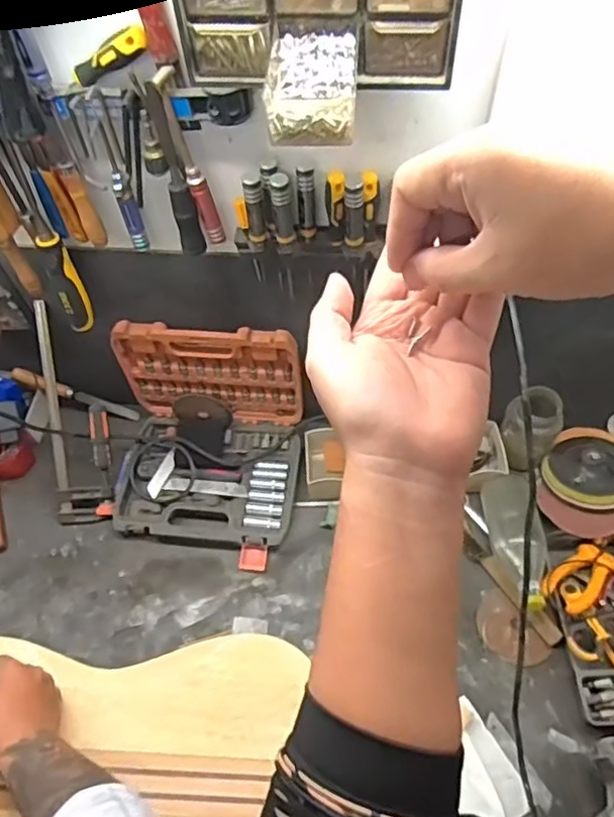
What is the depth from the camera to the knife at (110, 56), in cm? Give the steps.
Opposite edges: (75, 76), (145, 35)
Physical span parallel to the image plane ≈ 6.7 cm
Span in pixels = √((145 - 75)² + (76 - 35)²) = 81 px
Focal length ≈ 600 px
Depth = focal length · physical span / span in pixels = 600 · 6.7 / 81 = 49.6 cm
